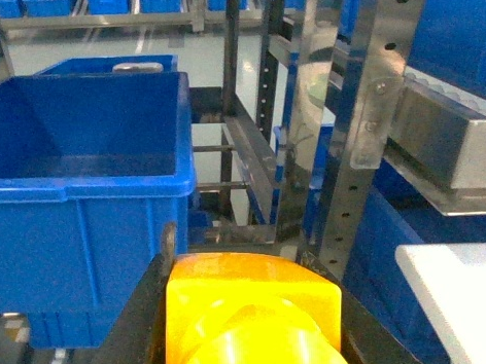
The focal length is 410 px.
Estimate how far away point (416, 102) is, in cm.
45.6
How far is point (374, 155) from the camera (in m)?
0.540
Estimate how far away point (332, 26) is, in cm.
41.9
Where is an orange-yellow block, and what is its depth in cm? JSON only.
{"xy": [252, 342], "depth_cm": 6.4}
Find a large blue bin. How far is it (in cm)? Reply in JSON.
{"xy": [28, 199], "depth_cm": 37.1}
